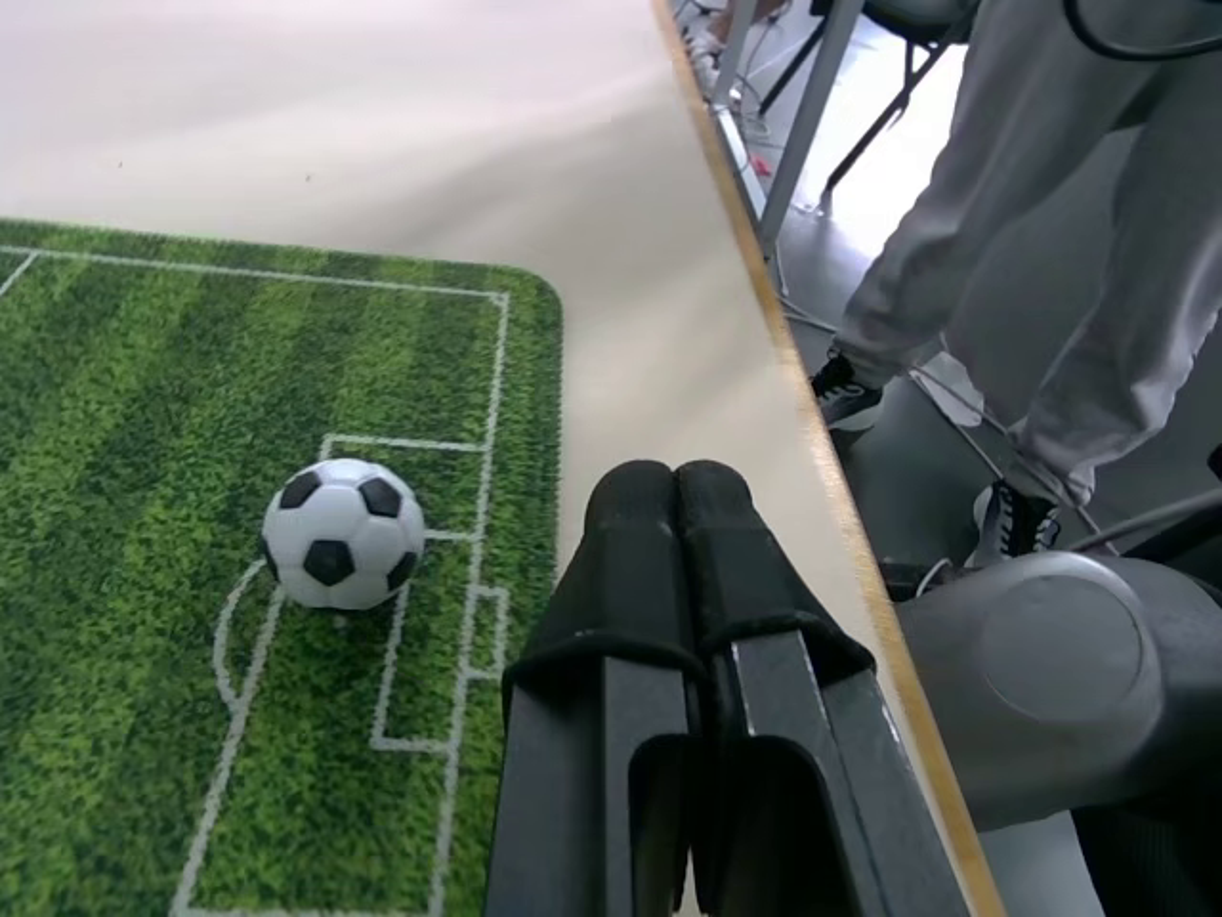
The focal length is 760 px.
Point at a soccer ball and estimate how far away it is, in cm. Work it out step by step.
Location: (340, 543)
Endpoints: (262, 533), (422, 533)
Size in pixels = 422 − 262 = 160 px
Physical size ≈ 2.4 cm
Distance from the camera = focal length × physical size / size in pixels = 760 × 2.4 / 160 = 11.4 cm
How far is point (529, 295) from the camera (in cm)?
18.8
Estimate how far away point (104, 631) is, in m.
0.124
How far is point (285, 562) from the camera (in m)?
0.114
